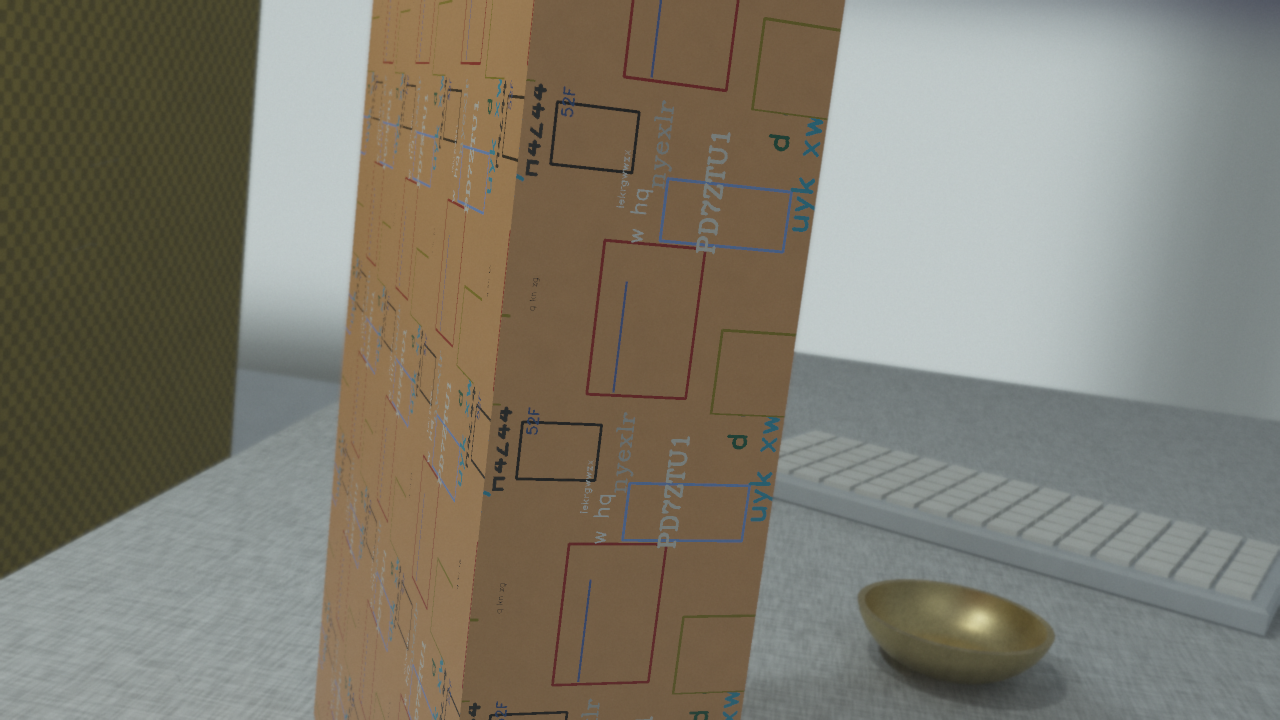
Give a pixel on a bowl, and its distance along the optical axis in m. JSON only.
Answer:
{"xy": [954, 627], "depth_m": 0.560}

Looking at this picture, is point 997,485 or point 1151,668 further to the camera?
point 997,485

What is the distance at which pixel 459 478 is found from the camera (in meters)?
0.241

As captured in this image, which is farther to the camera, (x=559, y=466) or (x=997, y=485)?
(x=997, y=485)

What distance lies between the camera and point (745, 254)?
230 mm

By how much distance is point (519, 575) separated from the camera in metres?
0.229

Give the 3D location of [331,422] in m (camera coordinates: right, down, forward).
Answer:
(-0.188, 0.038, 0.797)

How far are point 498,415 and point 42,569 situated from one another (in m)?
0.374

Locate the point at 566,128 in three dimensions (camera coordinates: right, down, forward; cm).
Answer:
(-1.2, -3.8, 21.5)

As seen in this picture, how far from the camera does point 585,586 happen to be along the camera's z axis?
0.234m

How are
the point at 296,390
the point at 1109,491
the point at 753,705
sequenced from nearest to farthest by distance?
the point at 753,705 < the point at 1109,491 < the point at 296,390

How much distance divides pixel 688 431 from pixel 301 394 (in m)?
4.691

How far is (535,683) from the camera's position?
0.769 ft

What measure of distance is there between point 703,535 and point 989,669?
0.299 meters

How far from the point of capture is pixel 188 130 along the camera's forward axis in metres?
1.193

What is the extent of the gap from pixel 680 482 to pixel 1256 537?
67.8cm

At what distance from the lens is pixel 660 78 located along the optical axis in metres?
0.218

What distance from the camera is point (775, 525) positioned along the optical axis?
0.699 metres
